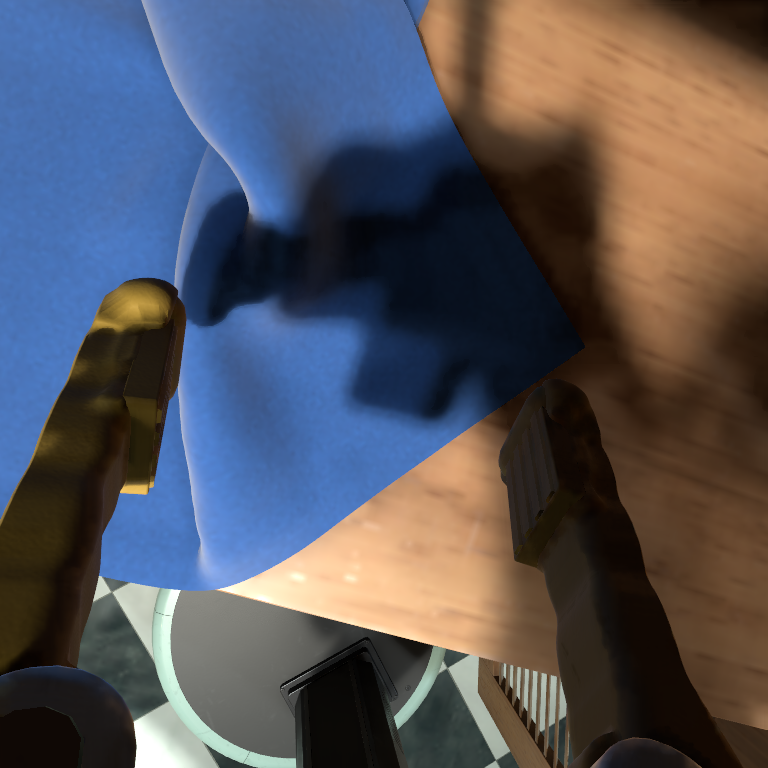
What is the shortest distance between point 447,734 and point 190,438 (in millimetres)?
1104

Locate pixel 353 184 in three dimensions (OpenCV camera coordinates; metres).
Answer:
(-0.010, -0.065, 0.183)

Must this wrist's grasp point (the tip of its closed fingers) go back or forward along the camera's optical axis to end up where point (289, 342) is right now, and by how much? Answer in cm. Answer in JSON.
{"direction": "forward", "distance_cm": 4.8}

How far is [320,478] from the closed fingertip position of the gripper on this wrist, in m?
0.064

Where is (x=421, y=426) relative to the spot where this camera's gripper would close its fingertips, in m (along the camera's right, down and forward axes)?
(0.020, 0.014, 0.061)

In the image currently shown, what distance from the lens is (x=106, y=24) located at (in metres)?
0.170

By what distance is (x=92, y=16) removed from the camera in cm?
17.0

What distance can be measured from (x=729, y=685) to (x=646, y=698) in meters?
0.208

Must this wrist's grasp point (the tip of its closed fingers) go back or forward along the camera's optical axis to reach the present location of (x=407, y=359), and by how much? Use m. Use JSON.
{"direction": "forward", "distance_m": 0.060}

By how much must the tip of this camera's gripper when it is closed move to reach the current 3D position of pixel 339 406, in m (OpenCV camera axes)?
(-0.009, 0.007, 0.057)

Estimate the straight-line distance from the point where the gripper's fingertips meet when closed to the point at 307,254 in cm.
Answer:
5.2

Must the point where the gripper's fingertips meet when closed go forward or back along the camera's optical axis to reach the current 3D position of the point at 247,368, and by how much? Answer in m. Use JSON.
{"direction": "forward", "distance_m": 0.041}

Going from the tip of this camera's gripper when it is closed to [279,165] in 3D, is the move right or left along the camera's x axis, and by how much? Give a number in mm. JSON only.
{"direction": "left", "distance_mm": 22}

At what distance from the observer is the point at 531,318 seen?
20.1 cm

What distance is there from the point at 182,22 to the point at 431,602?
0.657 feet

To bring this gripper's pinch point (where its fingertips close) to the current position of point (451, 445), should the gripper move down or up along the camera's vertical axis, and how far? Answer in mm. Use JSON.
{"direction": "down", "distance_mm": 22}

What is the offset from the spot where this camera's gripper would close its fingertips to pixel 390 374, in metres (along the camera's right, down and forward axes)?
(0.009, -0.004, 0.059)

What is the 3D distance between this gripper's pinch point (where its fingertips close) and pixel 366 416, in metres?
0.060

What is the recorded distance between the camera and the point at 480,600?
21.0cm

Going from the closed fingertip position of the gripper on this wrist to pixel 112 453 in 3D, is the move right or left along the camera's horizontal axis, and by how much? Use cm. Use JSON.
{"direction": "left", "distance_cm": 3.4}
